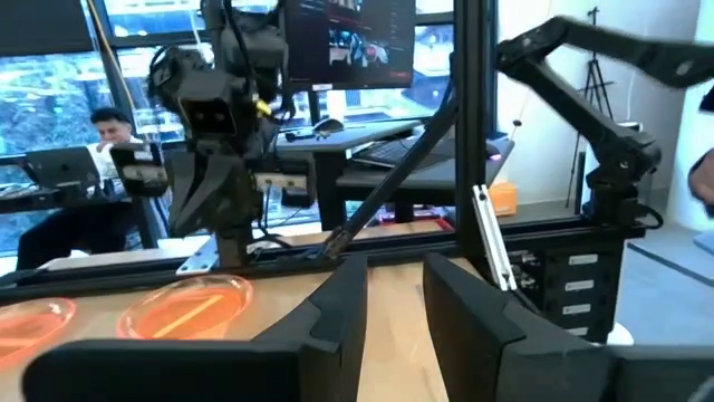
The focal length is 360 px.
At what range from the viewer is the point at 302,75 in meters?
0.790

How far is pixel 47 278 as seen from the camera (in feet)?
1.841

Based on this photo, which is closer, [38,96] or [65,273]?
[65,273]

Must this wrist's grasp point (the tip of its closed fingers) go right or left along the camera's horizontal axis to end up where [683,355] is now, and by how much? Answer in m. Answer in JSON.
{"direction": "right", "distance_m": 0.021}

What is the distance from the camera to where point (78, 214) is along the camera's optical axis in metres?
1.970

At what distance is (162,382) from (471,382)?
57 millimetres

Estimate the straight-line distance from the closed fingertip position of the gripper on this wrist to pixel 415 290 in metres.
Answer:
0.379

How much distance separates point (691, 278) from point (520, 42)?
2.138 metres

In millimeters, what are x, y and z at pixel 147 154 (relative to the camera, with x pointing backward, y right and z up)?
(-335, -198, 47)

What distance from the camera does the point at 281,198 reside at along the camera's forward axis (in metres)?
0.340

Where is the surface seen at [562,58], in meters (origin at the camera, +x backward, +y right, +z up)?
(-2.548, 1.443, 1.039)

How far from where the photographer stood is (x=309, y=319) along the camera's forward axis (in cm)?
6.5

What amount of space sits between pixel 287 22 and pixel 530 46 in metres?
0.465

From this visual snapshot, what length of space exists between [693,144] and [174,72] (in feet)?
11.022

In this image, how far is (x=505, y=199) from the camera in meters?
2.766

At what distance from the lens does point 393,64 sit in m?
1.086

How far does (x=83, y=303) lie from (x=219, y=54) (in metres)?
0.415

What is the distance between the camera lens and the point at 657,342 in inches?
57.79

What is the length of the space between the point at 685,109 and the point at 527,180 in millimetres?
1203

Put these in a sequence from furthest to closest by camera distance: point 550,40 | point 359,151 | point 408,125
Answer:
point 408,125
point 359,151
point 550,40

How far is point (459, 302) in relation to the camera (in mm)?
76

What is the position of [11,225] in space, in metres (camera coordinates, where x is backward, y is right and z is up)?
(-2.630, -2.562, -0.149)

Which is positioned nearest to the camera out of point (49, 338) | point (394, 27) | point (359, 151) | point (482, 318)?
point (482, 318)

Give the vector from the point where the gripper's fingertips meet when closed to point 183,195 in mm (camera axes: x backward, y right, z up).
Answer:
(-189, -157, 26)

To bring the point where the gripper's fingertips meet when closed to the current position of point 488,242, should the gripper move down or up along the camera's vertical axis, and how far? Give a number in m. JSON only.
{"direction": "down", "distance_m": 0.033}

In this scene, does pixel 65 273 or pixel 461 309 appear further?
pixel 65 273
